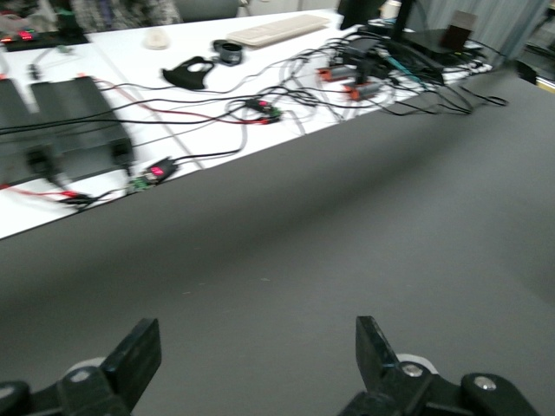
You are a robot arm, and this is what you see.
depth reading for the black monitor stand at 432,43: 1125 mm.
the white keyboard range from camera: 1129 mm.
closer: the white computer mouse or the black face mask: The black face mask.
